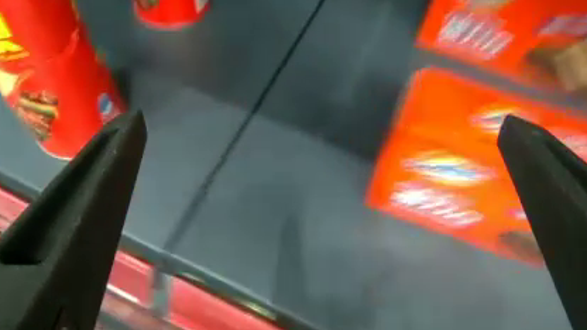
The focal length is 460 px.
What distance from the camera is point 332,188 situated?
1.080ft

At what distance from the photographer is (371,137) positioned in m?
0.352

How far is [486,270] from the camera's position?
1.009ft

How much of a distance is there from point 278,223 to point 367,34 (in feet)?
0.635

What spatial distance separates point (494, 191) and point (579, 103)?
0.686ft

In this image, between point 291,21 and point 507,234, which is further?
point 291,21

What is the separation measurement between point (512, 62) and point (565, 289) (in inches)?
13.61

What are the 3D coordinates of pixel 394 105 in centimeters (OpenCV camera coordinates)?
(8.0, -4.8, 36.9)

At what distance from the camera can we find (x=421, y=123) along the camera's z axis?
244mm

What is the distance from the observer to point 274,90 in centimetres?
36.8

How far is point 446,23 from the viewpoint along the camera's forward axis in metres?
0.383

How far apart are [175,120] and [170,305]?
13.1 cm

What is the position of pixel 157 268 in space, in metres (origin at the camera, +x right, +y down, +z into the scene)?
(-0.086, 0.065, 0.297)

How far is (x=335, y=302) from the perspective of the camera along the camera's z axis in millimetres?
291

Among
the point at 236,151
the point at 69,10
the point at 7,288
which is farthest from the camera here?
the point at 236,151

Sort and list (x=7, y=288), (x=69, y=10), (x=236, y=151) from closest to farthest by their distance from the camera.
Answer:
(x=7, y=288) → (x=69, y=10) → (x=236, y=151)

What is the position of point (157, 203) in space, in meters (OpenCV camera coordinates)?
(-0.092, 0.026, 0.315)

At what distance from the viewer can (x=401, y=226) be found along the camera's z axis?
319mm

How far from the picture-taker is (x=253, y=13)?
0.409 meters

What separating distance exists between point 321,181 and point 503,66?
202 millimetres

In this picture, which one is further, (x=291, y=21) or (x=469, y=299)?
(x=291, y=21)

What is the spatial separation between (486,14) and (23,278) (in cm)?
37.9

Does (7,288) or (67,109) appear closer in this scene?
(7,288)
